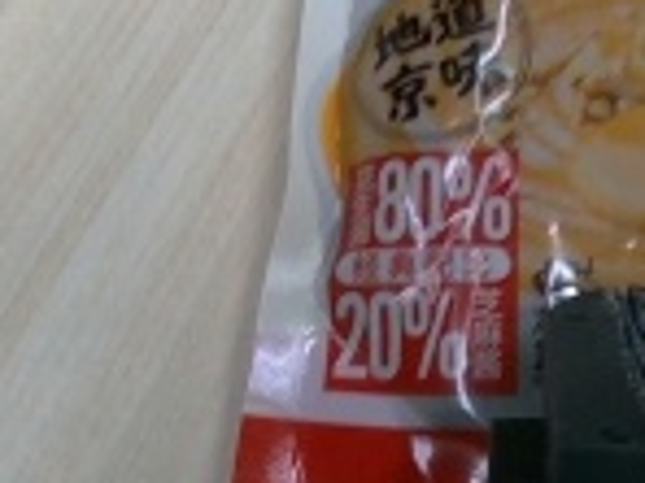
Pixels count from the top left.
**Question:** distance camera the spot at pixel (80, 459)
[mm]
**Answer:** That's 122 millimeters.

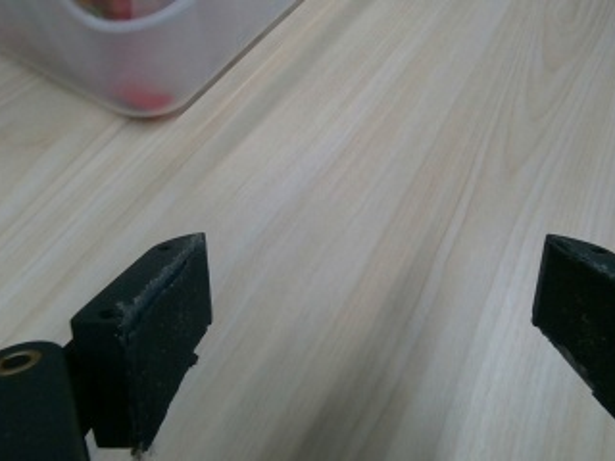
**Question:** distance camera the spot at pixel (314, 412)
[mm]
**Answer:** That's 131 millimeters.

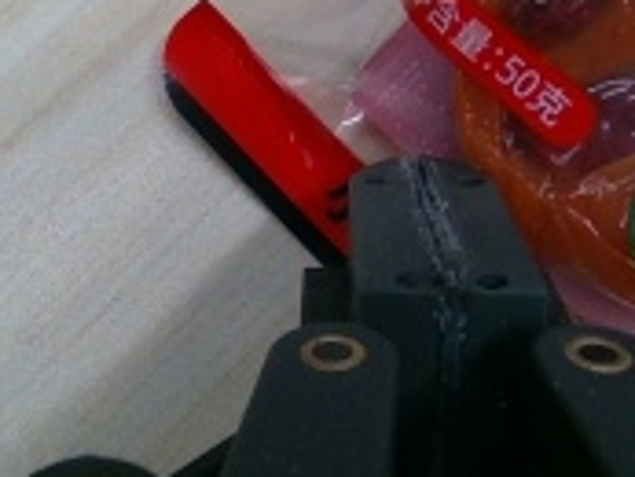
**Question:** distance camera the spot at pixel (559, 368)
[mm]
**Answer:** That's 68 millimeters.

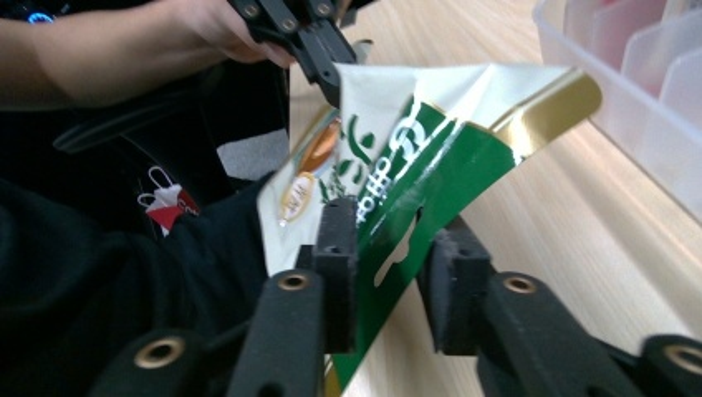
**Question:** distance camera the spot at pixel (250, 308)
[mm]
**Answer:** That's 300 millimeters.

